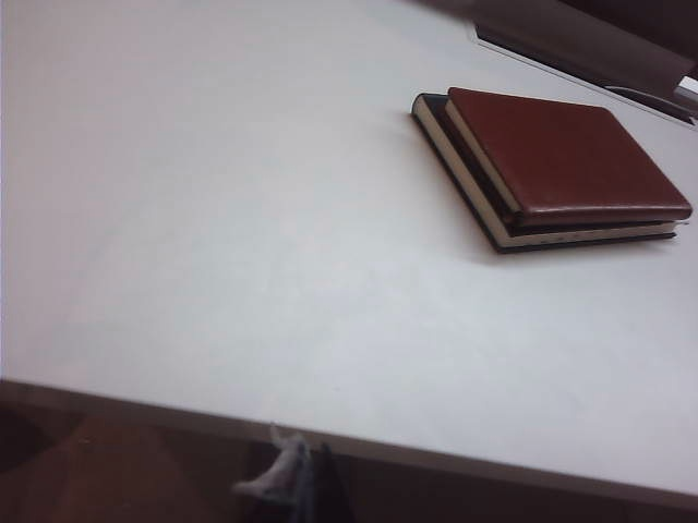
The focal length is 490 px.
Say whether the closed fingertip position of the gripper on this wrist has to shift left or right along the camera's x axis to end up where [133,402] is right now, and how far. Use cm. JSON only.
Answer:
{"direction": "left", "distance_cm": 9.7}

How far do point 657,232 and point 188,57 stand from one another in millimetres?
464

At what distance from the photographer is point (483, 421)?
29.5cm

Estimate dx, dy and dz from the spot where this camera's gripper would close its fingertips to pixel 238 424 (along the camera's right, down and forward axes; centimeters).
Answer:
(-5.1, 4.3, 15.4)

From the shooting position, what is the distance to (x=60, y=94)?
34.1 cm

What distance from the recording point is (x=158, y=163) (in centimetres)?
33.2

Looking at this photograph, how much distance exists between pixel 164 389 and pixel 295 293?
0.094m

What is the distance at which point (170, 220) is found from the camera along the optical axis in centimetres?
30.7

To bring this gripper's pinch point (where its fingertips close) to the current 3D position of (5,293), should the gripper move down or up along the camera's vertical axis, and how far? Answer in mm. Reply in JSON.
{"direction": "up", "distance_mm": 23}

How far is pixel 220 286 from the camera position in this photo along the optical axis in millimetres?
290

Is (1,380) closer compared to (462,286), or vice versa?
(1,380)

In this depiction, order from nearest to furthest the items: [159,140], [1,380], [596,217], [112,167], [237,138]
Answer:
[1,380]
[112,167]
[159,140]
[237,138]
[596,217]

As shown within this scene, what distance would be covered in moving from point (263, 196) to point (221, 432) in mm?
163

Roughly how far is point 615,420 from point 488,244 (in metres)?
0.153

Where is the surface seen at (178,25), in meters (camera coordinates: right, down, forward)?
(-0.159, -0.210, 0.440)

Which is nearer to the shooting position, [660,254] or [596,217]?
[596,217]

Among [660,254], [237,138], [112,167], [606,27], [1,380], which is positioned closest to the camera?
[1,380]

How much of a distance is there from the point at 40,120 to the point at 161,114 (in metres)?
0.076

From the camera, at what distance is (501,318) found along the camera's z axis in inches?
13.88

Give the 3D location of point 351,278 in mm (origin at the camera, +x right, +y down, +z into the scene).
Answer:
(-4, 10, 328)

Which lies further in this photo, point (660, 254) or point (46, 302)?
point (660, 254)

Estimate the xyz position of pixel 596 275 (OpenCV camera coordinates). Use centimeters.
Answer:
(20.3, 1.0, 42.4)

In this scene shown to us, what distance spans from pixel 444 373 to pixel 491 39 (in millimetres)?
542

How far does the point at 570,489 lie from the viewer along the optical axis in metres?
0.303

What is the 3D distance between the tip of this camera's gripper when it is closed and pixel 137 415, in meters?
0.178

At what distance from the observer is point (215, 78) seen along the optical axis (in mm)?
412

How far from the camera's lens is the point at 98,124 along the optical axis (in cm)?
33.6
